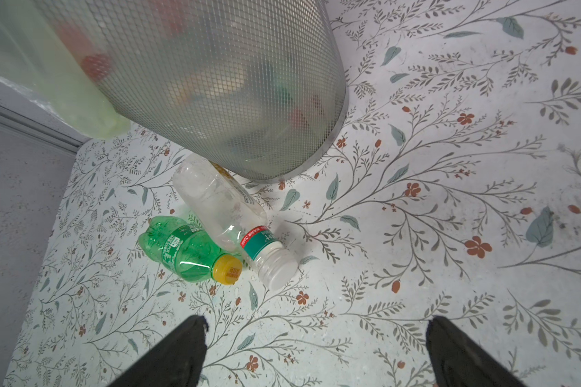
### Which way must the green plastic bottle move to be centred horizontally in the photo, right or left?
right

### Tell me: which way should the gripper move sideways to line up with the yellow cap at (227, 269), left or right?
left

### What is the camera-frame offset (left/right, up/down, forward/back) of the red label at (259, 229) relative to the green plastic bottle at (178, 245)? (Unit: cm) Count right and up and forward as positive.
10.1, 2.0, -1.6

